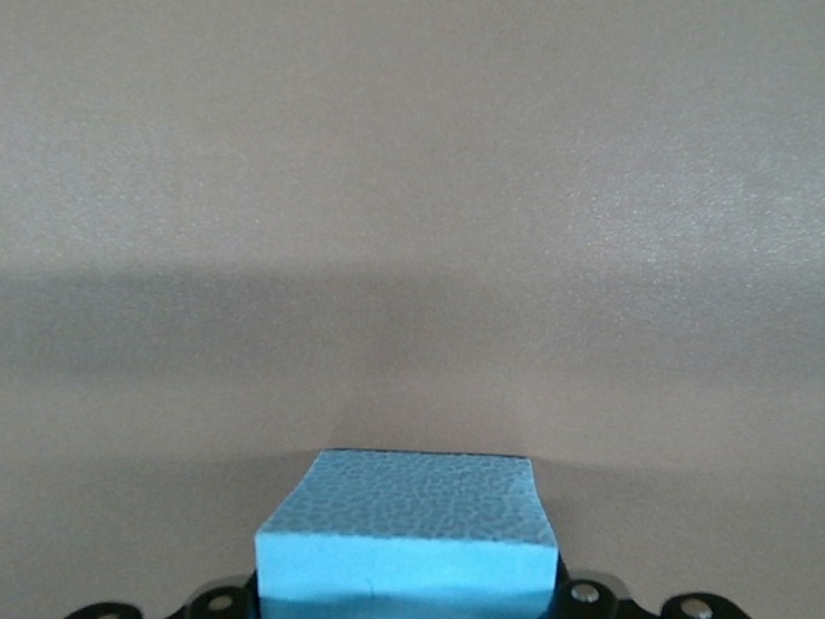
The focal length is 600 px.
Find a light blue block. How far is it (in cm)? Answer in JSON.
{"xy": [408, 565], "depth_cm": 11.0}
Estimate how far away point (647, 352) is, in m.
0.168
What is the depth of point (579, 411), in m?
0.169
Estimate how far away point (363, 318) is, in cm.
16.7
